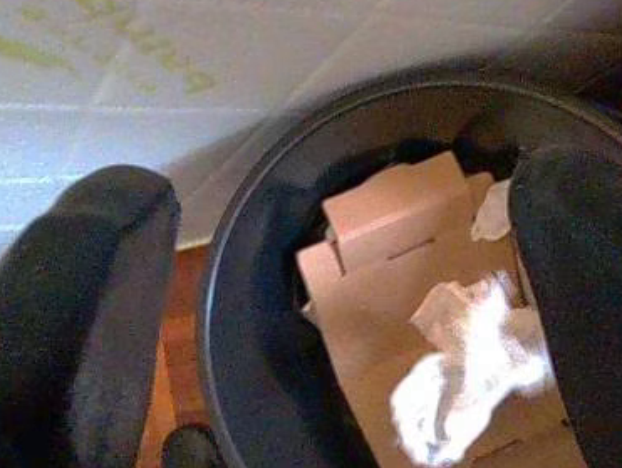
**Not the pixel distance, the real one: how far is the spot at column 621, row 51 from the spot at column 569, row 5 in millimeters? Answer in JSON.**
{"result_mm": 91}

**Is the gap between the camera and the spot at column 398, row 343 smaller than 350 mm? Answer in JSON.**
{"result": false}

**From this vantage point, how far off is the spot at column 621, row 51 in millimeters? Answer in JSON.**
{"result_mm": 398}

